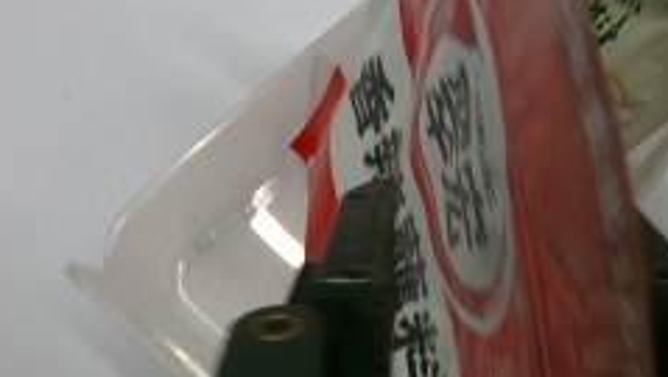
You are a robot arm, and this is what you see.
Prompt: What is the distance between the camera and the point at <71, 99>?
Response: 31.5 cm

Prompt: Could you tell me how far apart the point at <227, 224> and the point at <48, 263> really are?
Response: 7.6 cm

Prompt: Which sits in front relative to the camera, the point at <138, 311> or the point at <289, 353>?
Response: the point at <289, 353>

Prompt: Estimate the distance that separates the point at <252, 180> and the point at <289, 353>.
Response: 23.5 cm

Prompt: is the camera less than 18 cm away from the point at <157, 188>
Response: no

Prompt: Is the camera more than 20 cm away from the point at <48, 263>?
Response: yes

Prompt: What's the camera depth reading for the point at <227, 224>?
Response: 29.0 cm

